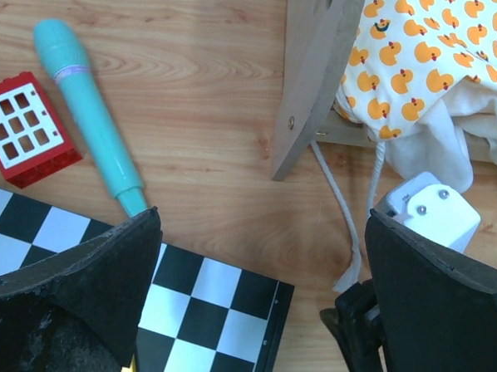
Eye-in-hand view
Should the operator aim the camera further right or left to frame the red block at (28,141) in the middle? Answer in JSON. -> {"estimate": "left"}
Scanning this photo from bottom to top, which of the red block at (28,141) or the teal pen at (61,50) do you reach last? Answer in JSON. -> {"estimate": "the teal pen"}
